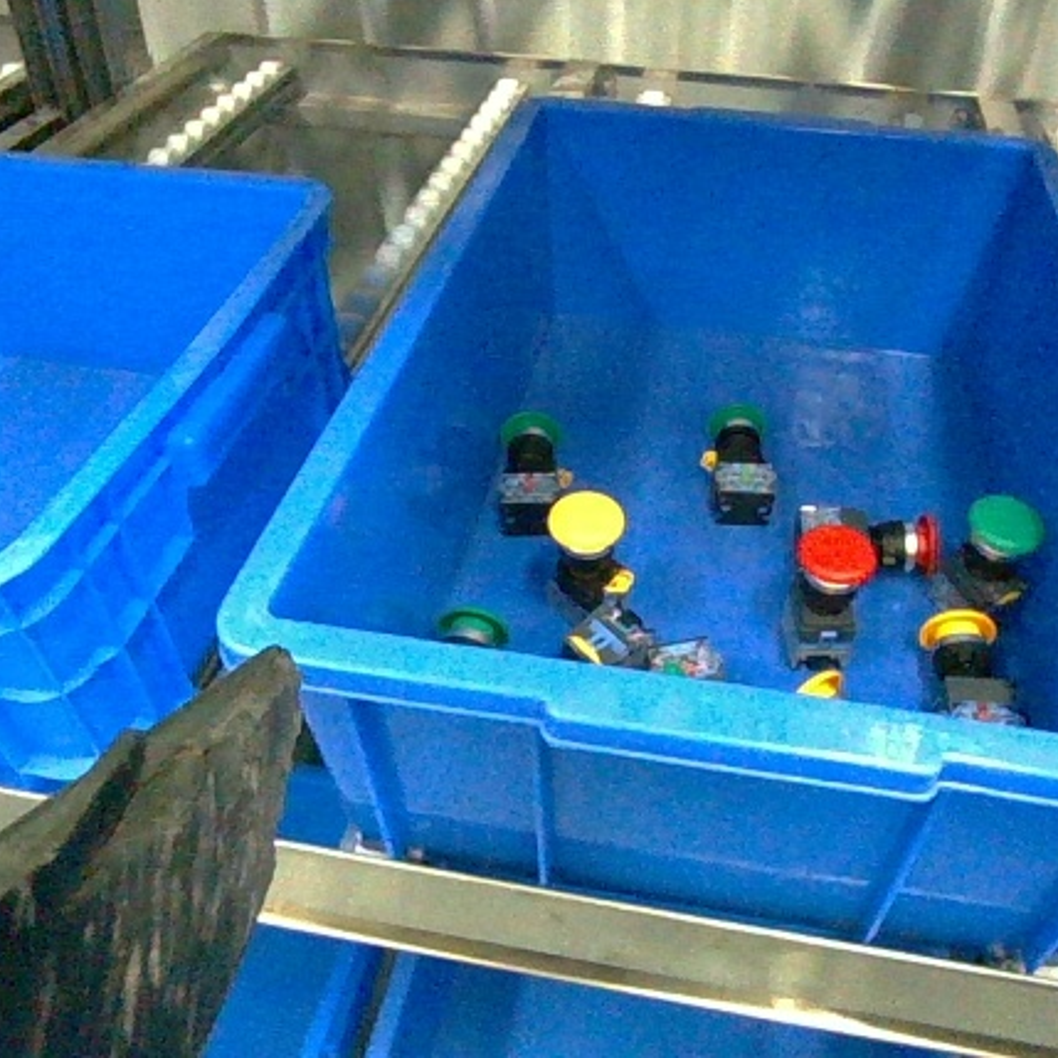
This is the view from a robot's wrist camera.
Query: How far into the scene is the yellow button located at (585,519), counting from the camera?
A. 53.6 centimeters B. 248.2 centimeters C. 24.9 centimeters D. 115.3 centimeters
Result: A
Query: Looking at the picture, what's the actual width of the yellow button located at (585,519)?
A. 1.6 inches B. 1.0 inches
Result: A
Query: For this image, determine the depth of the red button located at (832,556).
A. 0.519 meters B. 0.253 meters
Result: A
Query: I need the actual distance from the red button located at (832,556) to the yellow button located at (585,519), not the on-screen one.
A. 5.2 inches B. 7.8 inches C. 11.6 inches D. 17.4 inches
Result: A
